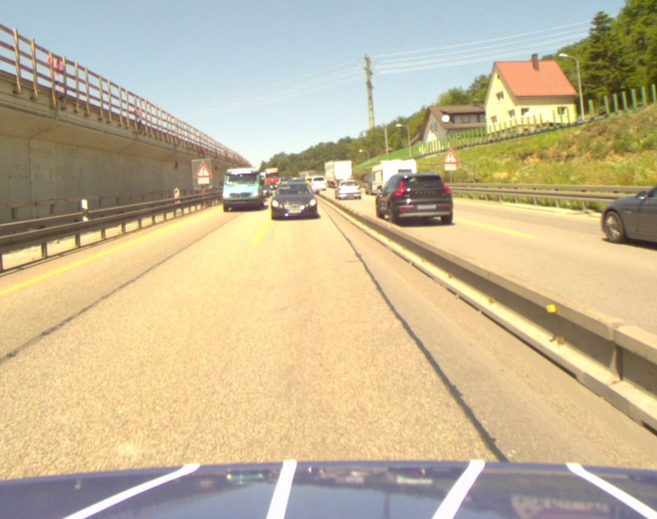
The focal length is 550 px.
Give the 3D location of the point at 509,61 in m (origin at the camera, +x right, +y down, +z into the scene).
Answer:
(22.52, -25.20, 68.84)

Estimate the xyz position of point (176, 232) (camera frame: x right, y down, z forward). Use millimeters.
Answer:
(-5308, -983, 18766)

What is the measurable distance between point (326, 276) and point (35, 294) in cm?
478

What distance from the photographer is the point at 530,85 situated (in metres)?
66.7

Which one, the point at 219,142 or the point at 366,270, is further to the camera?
the point at 219,142

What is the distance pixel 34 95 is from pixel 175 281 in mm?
11508

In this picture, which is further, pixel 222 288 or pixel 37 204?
pixel 37 204

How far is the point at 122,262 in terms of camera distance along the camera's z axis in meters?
11.9

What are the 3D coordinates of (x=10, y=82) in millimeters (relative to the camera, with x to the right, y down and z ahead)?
(-9544, -5248, 15321)

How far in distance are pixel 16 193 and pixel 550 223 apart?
56.0 ft

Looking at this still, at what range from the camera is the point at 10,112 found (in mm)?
15327

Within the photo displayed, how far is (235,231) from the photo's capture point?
1838 centimetres

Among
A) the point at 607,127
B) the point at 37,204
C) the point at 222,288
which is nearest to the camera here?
the point at 222,288

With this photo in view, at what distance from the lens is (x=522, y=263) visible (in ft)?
33.5

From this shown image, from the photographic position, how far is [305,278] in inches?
369

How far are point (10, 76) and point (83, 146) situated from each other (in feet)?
25.6

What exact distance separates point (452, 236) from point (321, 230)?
4.38 meters

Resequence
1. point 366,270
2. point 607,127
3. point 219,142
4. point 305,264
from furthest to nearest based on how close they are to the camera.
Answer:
point 219,142 > point 607,127 > point 305,264 > point 366,270

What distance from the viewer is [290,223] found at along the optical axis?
20694 millimetres

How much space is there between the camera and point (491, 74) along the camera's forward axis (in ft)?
230

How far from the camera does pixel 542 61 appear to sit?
69.6 metres

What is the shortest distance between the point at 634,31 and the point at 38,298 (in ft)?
246

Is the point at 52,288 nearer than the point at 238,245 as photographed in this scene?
Yes
